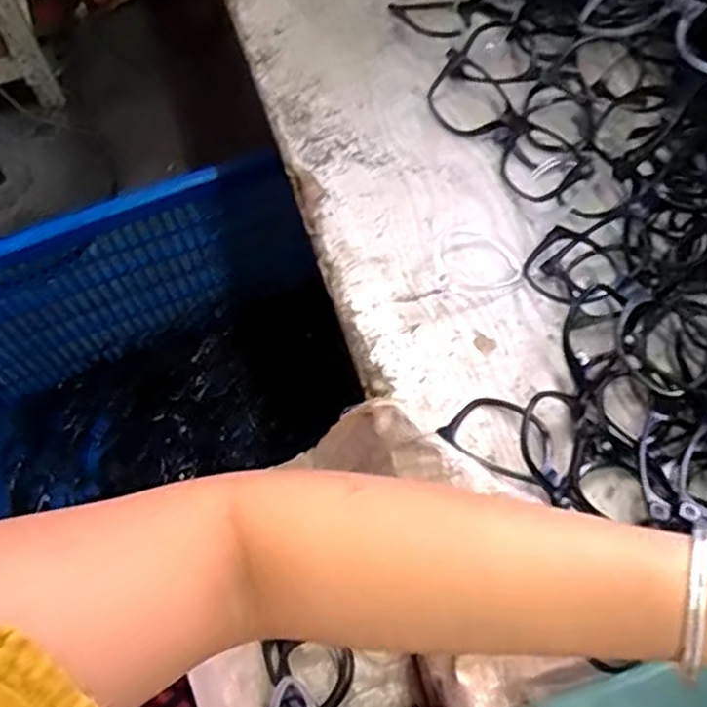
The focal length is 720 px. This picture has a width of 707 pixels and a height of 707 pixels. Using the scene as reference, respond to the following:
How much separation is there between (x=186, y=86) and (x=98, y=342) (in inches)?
21.00

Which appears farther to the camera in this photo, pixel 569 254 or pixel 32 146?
pixel 32 146

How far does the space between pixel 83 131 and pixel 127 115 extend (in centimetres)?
8.7

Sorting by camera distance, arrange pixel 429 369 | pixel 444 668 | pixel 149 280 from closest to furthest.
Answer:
1. pixel 444 668
2. pixel 429 369
3. pixel 149 280

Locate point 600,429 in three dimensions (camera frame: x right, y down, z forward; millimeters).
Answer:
(143, 44, 428)

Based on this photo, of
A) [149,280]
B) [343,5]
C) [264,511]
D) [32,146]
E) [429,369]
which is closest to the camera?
[264,511]

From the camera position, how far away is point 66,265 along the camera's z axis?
95.0 centimetres

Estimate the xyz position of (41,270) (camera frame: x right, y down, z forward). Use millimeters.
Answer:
(-413, -109, 935)

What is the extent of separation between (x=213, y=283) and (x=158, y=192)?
236mm

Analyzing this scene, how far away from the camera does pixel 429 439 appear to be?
42.2 centimetres

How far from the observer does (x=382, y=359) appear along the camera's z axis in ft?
1.518

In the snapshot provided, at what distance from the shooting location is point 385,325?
0.473m

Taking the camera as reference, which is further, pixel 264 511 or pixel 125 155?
pixel 125 155

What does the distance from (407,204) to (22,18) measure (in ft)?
2.947

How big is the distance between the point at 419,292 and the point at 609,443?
15.0cm

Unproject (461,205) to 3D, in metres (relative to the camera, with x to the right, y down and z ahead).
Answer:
(0.076, -0.105, 0.511)

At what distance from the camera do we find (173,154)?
134.4cm

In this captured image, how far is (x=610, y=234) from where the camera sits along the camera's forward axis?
49.4 centimetres

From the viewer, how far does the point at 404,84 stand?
0.550 metres

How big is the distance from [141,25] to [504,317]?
1.172 meters

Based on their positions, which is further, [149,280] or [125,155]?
[125,155]

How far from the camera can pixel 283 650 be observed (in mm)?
490

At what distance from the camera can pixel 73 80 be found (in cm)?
132.0
